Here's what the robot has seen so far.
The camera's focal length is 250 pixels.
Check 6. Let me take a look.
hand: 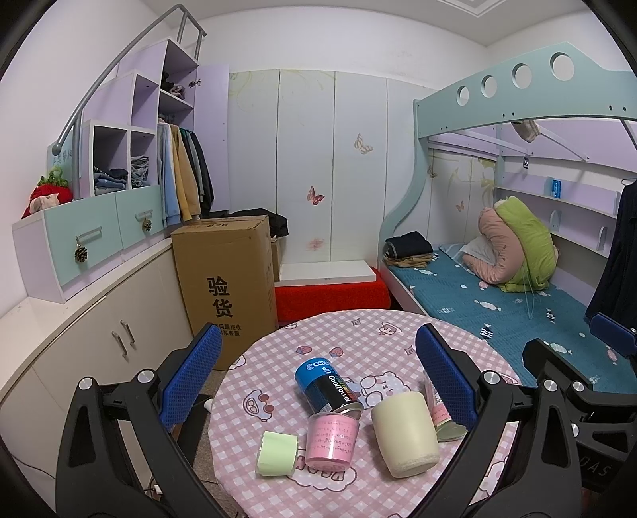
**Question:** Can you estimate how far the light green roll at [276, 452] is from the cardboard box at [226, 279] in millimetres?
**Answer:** approx. 948 mm

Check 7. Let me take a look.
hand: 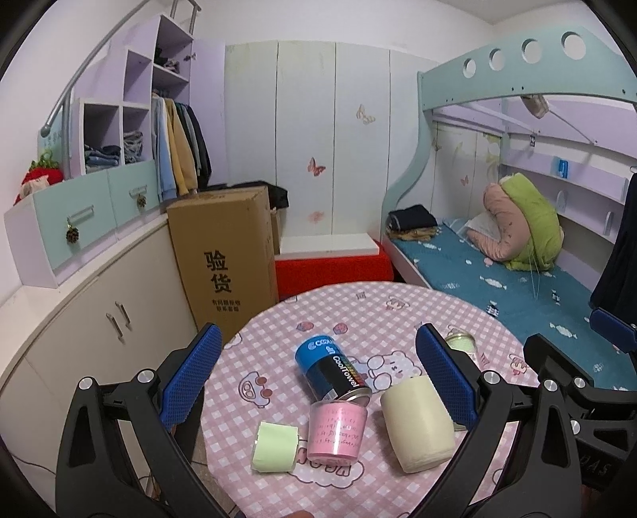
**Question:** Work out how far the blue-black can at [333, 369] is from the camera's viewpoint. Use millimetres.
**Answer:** approx. 277 mm

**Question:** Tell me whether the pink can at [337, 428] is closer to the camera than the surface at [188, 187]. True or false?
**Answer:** true

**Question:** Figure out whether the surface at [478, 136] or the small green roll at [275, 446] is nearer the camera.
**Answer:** the small green roll at [275, 446]

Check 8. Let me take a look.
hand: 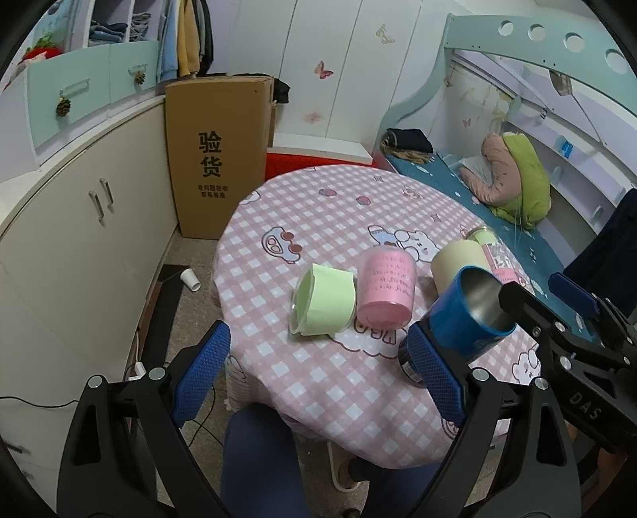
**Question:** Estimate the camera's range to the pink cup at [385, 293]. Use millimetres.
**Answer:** approx. 215 mm

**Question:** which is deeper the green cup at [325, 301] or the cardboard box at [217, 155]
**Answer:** the cardboard box

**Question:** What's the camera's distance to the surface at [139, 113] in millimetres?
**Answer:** approx. 581 mm

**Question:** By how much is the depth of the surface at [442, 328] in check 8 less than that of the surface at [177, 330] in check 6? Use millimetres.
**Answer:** 858 mm

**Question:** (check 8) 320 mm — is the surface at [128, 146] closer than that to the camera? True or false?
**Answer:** false

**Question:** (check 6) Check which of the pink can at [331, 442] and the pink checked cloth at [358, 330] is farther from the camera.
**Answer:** the pink checked cloth

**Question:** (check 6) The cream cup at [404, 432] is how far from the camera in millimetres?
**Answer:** approx. 220 mm

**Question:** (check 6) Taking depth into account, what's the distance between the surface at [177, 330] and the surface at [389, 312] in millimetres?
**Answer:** approx. 997 mm

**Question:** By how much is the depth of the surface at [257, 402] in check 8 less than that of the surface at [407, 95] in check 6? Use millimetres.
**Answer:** 1129 mm

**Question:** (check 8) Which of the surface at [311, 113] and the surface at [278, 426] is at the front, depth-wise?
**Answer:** the surface at [278, 426]

